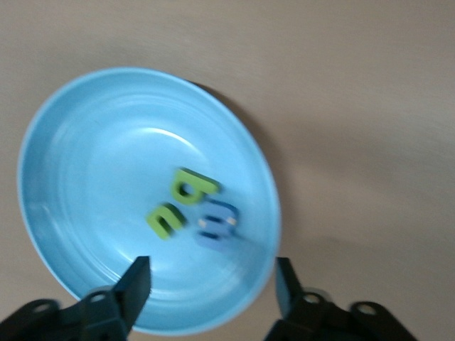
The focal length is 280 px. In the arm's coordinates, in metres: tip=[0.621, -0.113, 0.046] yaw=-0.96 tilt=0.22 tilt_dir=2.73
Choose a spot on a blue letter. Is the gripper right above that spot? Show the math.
Blue letter: at (217, 225)
Going straight down, the gripper lands at: (226, 246)
Offset right in the picture ≈ -0.006 m
Offset up in the picture ≈ 0.018 m
Picture right, in the arm's axes = (cos(yaw), sin(yaw)) = (cos(-0.96), sin(-0.96)) = (0.574, -0.819)
Picture up, in the arm's axes = (-sin(yaw), cos(yaw)) = (0.819, 0.574)
Move = offset right * picture right + offset up * picture up = -0.006 * (0.574, -0.819) + 0.018 * (0.819, 0.574) = (0.011, 0.015) m
Goal = tip + move = (0.621, -0.113) + (0.011, 0.015) = (0.632, -0.098) m
Length of the move = sqrt(0.011^2 + 0.015^2) = 0.019 m
Lined up (within 0.02 m)? 0.019 < 0.02, so yes
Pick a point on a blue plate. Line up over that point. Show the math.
Blue plate: at (92, 155)
Going straight down, the gripper lands at: (226, 246)
Offset right in the picture ≈ -0.104 m
Offset up in the picture ≈ 0.067 m
Picture right, in the arm's axes = (cos(yaw), sin(yaw)) = (cos(-0.96), sin(-0.96)) = (0.574, -0.819)
Picture up, in the arm's axes = (-sin(yaw), cos(yaw)) = (0.819, 0.574)
Move = offset right * picture right + offset up * picture up = -0.104 * (0.574, -0.819) + 0.067 * (0.819, 0.574) = (-0.005, 0.124) m
Goal = tip + move = (0.621, -0.113) + (-0.005, 0.124) = (0.616, 0.011) m
Length of the move = sqrt((-0.005)^2 + 0.124^2) = 0.124 m
Lined up to begin with (within 0.02 m)? 0.124 >= 0.02, so no
